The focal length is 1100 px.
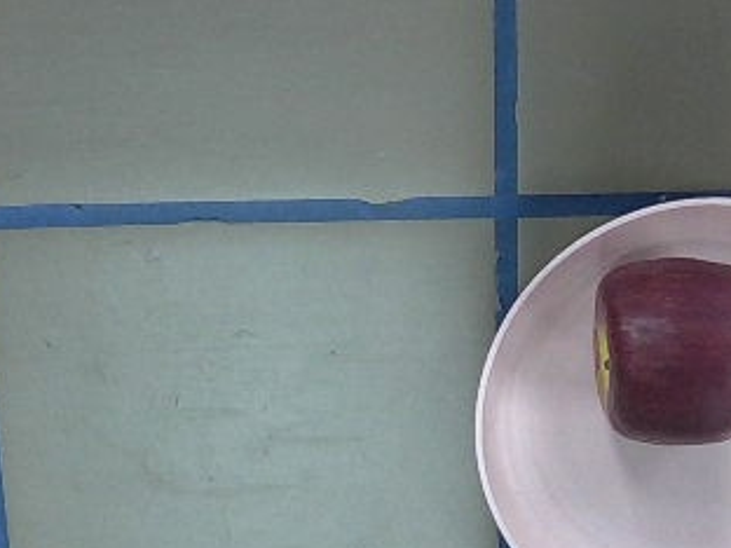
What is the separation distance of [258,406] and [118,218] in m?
0.104

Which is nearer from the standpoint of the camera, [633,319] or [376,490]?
[633,319]

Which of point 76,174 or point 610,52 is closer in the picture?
point 610,52

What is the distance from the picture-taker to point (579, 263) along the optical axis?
0.458 m

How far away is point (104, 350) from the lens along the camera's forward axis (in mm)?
506

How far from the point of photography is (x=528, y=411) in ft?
1.587

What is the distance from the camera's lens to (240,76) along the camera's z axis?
482mm

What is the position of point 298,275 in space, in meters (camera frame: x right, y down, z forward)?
(-0.029, 0.001, 0.492)

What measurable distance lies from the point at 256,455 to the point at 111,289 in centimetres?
10.0

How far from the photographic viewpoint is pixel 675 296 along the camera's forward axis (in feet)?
1.340

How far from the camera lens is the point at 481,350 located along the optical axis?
0.490 m

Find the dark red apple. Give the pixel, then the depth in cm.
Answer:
(687, 350), 40.1 cm

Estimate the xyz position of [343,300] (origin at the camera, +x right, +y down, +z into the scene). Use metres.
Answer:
(-0.010, 0.012, 0.492)

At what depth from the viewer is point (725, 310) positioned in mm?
404

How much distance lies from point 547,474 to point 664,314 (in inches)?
4.56

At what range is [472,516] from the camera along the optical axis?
0.502 meters

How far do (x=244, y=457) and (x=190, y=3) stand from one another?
203 millimetres

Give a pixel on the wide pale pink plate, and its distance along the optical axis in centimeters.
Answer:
[727,546], 48.7 centimeters

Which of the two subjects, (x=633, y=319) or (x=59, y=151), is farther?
(x=59, y=151)
